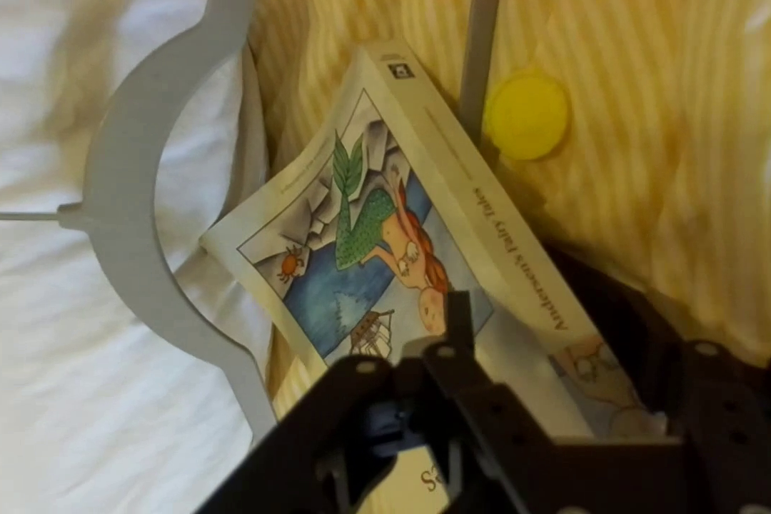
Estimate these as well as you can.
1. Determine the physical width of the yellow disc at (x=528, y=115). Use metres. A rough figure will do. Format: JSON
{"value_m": 0.03}
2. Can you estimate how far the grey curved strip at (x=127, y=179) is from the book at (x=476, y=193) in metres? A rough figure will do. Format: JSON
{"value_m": 0.11}
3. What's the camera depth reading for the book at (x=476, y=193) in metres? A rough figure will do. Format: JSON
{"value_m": 0.17}
